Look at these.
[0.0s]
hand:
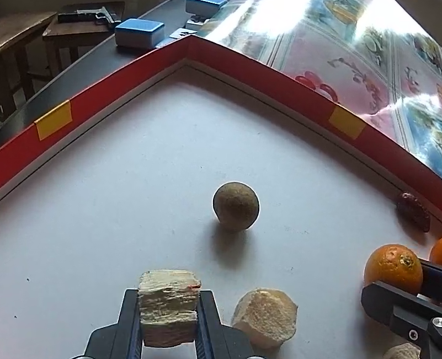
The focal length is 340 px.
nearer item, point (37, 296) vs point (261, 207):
point (37, 296)
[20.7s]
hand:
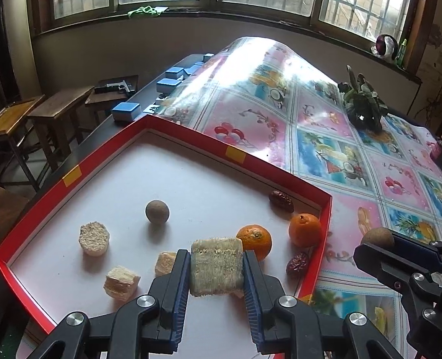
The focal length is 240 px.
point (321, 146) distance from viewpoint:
14.8 inches
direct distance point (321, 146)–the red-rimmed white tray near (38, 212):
16.3 inches
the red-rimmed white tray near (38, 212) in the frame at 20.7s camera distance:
7.2 inches
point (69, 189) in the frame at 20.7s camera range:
8.6 inches
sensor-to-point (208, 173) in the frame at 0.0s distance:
7.5 inches
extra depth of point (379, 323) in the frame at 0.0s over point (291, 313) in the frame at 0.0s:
0.9 inches
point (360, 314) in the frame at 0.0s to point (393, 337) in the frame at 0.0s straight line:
1.0 inches
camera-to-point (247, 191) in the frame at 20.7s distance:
10.6 inches
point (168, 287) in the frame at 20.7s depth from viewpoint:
3.3 inches
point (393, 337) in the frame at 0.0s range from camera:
5.9 inches
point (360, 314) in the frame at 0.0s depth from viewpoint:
6.1 inches
